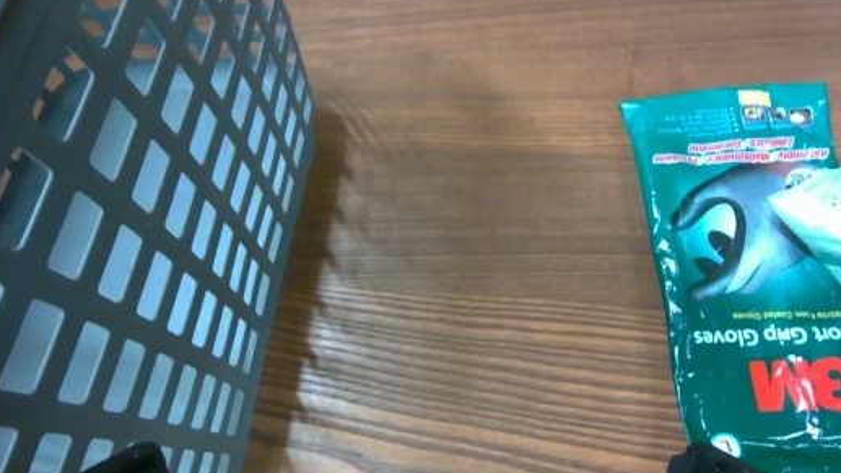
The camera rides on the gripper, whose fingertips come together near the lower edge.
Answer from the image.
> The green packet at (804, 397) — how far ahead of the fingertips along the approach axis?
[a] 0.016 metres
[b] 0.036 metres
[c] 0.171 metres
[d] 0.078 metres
[c]
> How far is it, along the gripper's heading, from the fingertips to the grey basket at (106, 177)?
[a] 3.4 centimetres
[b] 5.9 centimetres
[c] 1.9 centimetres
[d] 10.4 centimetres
[d]
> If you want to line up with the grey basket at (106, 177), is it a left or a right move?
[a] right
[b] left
[b]
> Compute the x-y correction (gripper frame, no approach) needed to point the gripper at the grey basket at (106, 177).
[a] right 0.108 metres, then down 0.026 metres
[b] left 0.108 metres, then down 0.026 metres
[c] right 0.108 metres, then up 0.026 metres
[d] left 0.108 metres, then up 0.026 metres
[d]
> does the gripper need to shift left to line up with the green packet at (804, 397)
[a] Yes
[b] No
[b]
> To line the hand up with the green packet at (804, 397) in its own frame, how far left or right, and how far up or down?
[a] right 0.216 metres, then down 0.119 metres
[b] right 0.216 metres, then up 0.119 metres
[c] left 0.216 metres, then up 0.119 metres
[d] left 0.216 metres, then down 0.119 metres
[a]
